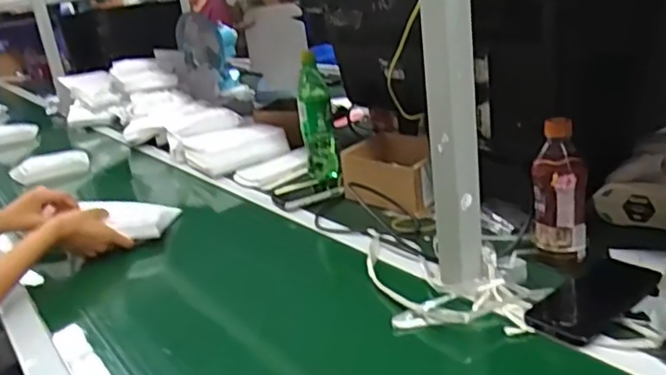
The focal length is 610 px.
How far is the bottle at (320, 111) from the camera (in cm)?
118.6
